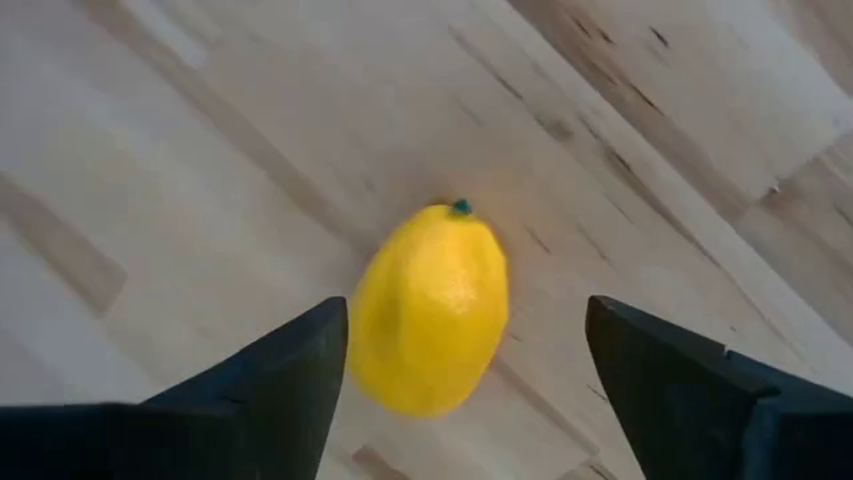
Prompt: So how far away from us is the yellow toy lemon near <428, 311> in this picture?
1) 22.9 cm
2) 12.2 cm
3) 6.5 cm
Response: 2) 12.2 cm

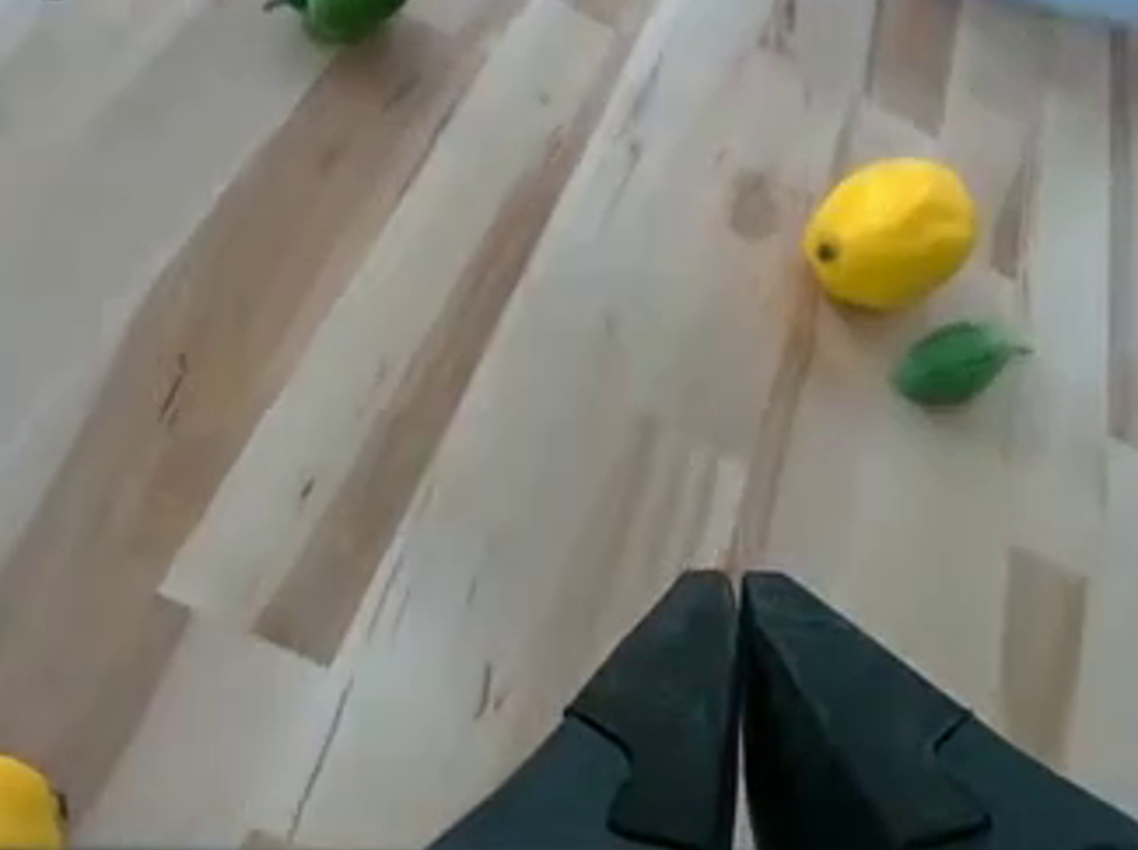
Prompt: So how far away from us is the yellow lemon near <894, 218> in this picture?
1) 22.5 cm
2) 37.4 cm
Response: 2) 37.4 cm

